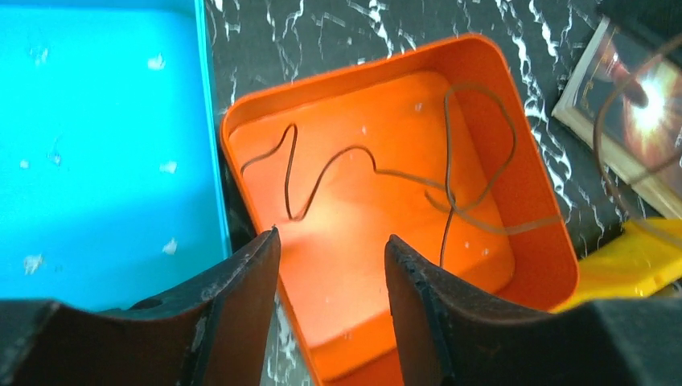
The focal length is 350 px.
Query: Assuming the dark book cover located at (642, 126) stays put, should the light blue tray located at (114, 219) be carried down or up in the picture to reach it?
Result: up
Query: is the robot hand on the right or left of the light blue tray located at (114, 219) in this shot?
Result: right
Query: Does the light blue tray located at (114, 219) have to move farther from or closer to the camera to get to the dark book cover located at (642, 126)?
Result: farther
